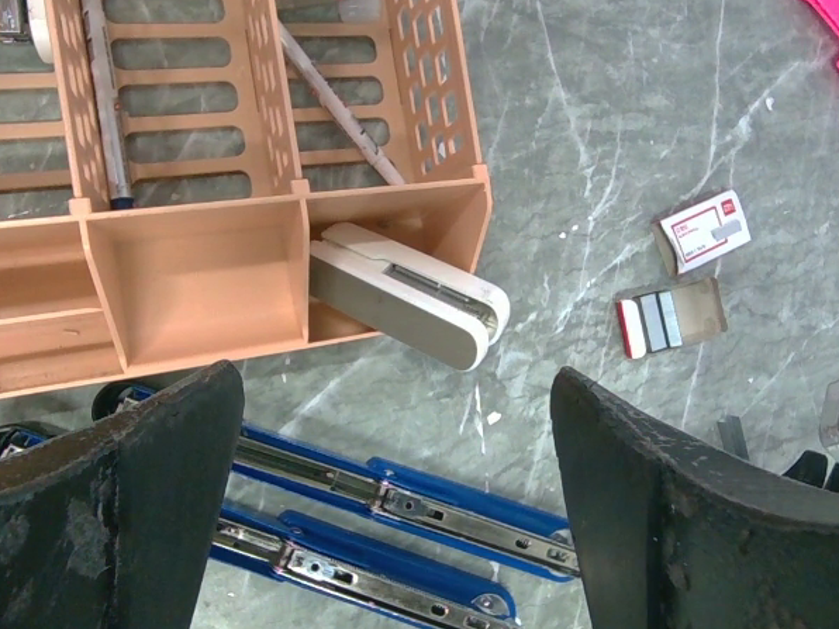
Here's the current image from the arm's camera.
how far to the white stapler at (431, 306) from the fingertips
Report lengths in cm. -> 12.6 cm.
